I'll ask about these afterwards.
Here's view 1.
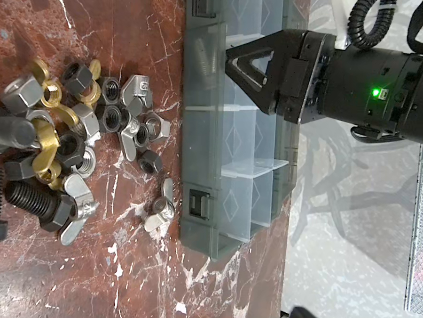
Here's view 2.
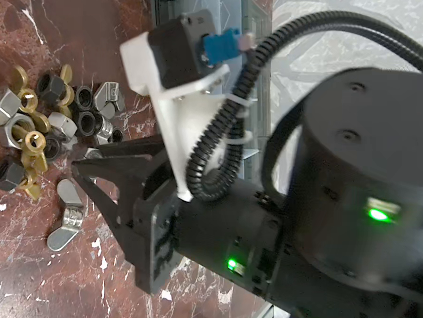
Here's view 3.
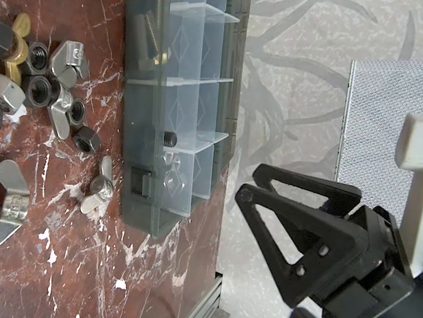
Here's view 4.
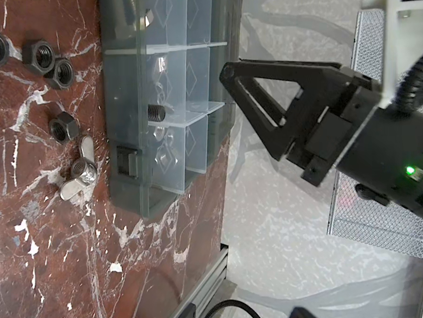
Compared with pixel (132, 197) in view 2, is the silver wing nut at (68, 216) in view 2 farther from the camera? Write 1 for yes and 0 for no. 1
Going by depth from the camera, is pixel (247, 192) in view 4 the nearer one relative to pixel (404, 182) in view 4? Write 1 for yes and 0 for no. 0
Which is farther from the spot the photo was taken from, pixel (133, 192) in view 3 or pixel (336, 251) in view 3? pixel (133, 192) in view 3
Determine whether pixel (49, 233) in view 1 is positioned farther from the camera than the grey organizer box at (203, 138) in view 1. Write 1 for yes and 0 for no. 0
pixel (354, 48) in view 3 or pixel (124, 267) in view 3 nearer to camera pixel (124, 267) in view 3
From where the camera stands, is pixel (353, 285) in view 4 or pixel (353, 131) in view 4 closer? pixel (353, 131) in view 4
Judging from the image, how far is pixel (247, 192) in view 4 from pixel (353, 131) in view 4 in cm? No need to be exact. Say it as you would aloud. fifty-five centimetres
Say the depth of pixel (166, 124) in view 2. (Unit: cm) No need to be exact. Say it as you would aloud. seventeen centimetres
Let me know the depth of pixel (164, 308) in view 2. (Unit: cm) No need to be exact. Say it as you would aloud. forty centimetres
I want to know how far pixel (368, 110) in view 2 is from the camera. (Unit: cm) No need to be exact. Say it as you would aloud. thirteen centimetres
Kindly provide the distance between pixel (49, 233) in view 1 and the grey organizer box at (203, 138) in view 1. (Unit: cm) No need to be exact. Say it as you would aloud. eighteen centimetres
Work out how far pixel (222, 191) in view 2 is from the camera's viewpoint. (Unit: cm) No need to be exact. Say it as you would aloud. eighteen centimetres
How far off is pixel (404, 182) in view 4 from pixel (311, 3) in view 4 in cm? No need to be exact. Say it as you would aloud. fifty-two centimetres
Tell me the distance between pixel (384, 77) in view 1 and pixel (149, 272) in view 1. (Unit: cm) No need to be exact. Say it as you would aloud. twenty-five centimetres
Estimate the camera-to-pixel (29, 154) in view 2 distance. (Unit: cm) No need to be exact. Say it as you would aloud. twenty centimetres
